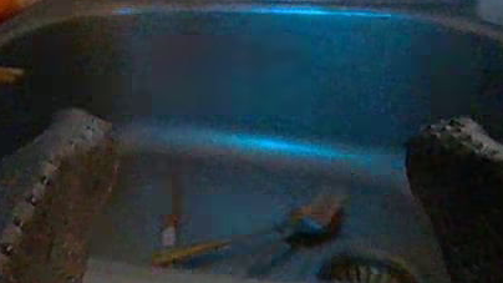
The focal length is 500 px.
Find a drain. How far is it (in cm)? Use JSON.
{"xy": [349, 269], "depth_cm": 43.0}
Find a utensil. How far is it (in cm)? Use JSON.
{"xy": [313, 220], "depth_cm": 47.3}
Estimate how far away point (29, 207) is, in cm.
6.6
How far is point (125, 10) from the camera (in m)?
0.533
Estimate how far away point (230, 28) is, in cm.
51.6
